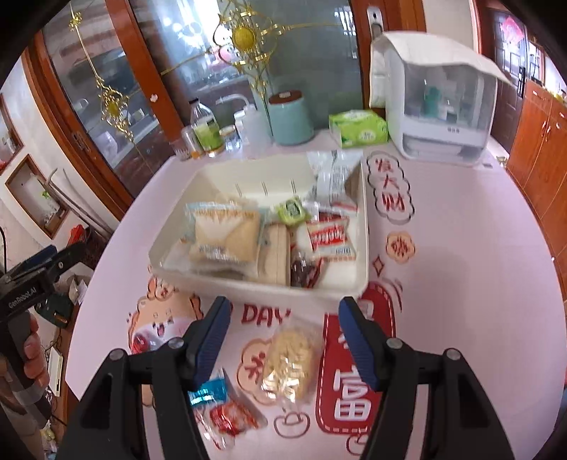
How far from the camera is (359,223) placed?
0.317 meters

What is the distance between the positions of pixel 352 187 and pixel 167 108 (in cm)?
66.7

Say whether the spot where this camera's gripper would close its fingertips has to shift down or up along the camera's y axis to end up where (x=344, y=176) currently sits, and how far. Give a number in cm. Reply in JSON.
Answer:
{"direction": "up", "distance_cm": 13.6}

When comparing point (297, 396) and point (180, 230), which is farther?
point (180, 230)

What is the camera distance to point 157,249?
309 mm

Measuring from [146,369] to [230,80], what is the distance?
694mm

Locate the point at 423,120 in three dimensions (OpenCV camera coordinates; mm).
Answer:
(280, -247, 316)

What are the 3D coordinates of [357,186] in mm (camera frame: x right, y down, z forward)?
(115, -90, 319)

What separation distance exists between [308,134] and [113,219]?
4.637 ft

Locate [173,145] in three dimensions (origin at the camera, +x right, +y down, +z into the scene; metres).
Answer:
(-0.375, -0.331, 0.608)

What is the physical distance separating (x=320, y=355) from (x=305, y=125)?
0.515 metres

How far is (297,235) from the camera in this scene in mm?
352

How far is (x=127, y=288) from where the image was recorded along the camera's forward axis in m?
0.380

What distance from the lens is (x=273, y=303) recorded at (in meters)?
0.269

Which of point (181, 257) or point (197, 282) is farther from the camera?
point (181, 257)

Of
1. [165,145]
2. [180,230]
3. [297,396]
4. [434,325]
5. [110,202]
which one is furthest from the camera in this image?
[165,145]

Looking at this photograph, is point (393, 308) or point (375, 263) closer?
point (393, 308)

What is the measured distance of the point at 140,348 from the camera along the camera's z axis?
0.261 m

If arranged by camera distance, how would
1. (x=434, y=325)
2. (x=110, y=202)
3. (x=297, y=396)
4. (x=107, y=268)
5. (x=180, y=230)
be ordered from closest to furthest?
(x=297, y=396) < (x=434, y=325) < (x=180, y=230) < (x=107, y=268) < (x=110, y=202)

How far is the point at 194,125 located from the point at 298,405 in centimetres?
70.3

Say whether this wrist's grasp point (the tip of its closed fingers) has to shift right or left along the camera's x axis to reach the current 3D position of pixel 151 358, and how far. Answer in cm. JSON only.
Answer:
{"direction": "left", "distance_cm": 5.5}

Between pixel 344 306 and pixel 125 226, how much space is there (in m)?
0.661

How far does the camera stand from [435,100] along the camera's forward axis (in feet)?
0.944

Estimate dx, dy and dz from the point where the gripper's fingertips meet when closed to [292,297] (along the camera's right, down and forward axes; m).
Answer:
(0.008, 0.021, 0.095)

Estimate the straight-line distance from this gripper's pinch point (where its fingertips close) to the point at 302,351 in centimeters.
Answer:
12.7

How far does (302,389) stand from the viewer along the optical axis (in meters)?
0.201

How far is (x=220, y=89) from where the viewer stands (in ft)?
1.703
